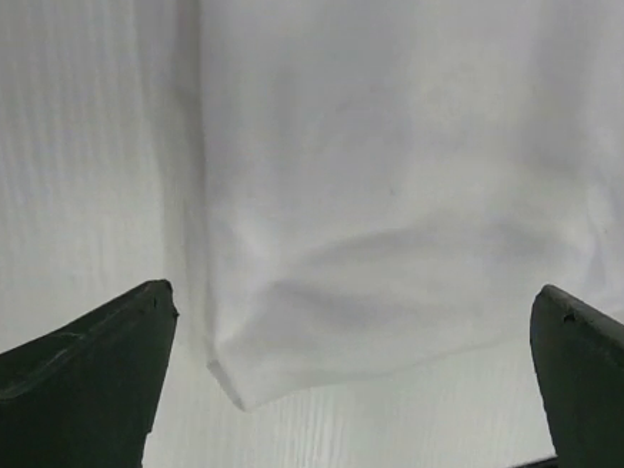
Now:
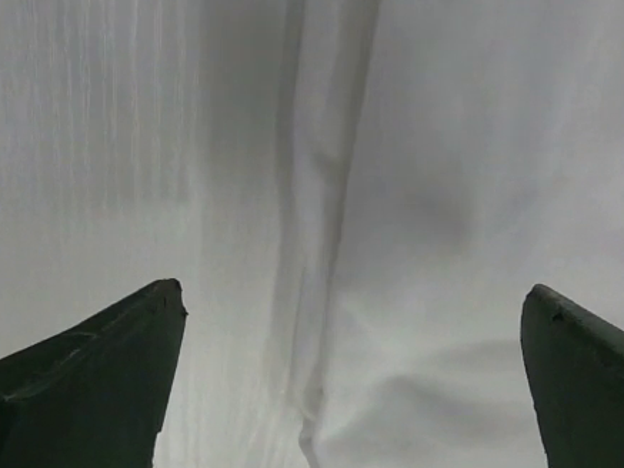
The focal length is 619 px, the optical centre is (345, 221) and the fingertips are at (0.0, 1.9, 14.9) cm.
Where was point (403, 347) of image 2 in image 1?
[276, 254]
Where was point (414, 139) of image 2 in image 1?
[249, 71]
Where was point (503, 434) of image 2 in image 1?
[384, 320]
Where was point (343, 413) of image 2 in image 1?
[234, 318]
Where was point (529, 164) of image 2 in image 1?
[343, 82]
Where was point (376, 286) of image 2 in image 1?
[241, 200]
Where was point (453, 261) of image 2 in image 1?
[300, 171]
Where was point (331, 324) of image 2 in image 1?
[211, 237]
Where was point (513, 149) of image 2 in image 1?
[328, 69]
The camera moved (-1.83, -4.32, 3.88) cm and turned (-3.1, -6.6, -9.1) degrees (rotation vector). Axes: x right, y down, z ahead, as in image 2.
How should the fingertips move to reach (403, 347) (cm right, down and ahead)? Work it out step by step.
Same point in image 1: (276, 254)
Lens distortion: small
Corrected for the turn = (276, 254) rotated by (3.1, 6.6, 9.1) degrees = (346, 215)
Disparity in y = 215 - 347 = -132 px
Pixels from centre = 215 - 221 = -6 px
Depth = (focal length * move down - pixels from centre * move ahead) / disparity = (619 * (-4.32) - (-6) * 3.88) / (-132) = (-2674.08 - (-23.28)) / (-132) = -2650.8 / (-132) = 20.1 cm
Right of the camera = (x - centre x) * depth / focal length = (403 - 345) * 20.1 / 619 = 1.9 cm
Down from the camera = (y - centre y) * depth / focal length = (347 - 221) * 20.1 / 619 = 4.1 cm
Offset = (right, down, depth) - fingertips = (1.9, 4.1, 20.1) - (0.0, 1.9, 14.9) = (1.9, 2.2, 5.2) cm
Is that point where the fingertips would close? no
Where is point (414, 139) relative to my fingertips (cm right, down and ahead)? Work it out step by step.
Same point in image 1: (249, 71)
Lens distortion: small
Corrected for the turn = (249, 71) rotated by (3.1, 6.6, 9.1) degrees = (348, 29)
Disparity in y = 29 - 139 = -110 px
Pixels from centre = 29 - 221 = -192 px
Depth = (focal length * move down - pixels from centre * move ahead) / disparity = (619 * (-4.32) - (-192) * 3.88) / (-110) = (-2674.08 - (-744.96)) / (-110) = -1929.12 / (-110) = 17.5 cm
Right of the camera = (x - centre x) * depth / focal length = (414 - 345) * 17.5 / 619 = 2.0 cm
Down from the camera = (y - centre y) * depth / focal length = (139 - 221) * 17.5 / 619 = -2.3 cm
Offset = (right, down, depth) - fingertips = (2.0, -2.3, 17.5) - (0.0, 1.9, 14.9) = (2.0, -4.2, 2.6) cm
Is that point where the fingertips would close? no
